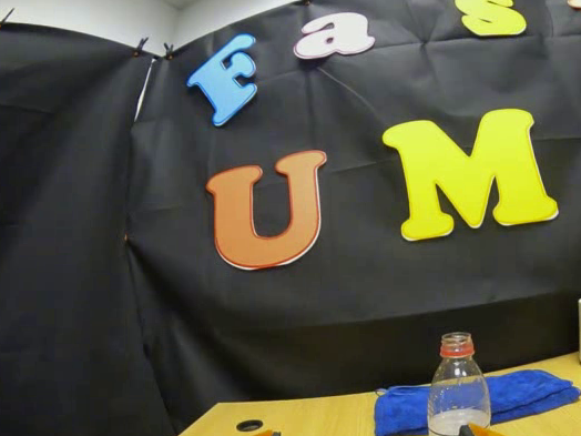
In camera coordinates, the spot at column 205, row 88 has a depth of 997mm.
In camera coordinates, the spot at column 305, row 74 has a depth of 892mm.
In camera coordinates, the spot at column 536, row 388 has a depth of 393mm.
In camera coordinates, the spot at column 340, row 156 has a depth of 793mm.
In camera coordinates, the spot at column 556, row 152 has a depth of 620mm.
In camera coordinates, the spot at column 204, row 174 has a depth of 902mm.
